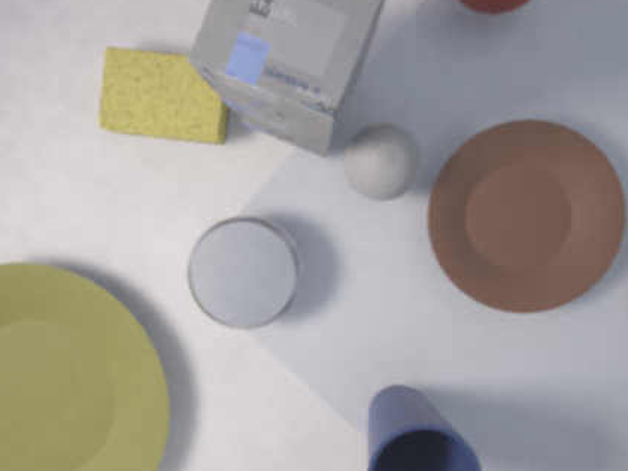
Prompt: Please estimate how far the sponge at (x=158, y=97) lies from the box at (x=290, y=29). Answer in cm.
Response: Roughly 20.3 cm.

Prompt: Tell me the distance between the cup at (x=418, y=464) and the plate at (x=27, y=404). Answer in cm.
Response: Roughly 31.7 cm.

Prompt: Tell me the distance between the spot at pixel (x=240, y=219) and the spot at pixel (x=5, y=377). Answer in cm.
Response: Roughly 24.4 cm.

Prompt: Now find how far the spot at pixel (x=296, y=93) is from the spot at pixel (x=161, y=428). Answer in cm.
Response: Roughly 30.8 cm.

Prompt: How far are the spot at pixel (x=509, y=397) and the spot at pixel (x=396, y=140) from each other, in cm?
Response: Roughly 22.6 cm.

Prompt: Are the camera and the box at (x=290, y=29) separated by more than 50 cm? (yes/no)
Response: No.

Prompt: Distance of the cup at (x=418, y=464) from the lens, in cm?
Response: Roughly 40.6 cm.

